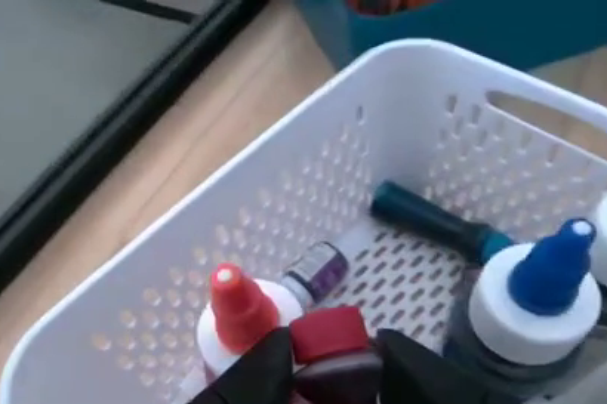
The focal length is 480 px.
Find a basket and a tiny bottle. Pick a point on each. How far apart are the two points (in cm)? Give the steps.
Basket: pixel (527, 34), depth ≈ 26.5 cm
Tiny bottle: pixel (523, 318), depth ≈ 11.1 cm
Offset in the image plane ≈ 16.3 cm
Depth offset = 26.5 − 11.1 = 15.4 cm
Distance = √(offset in the image plane² + depth offset²) = √(16.3² + 15.4²) = 22.4 cm
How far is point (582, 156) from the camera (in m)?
0.16
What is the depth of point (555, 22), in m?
0.27
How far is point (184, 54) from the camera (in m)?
0.31
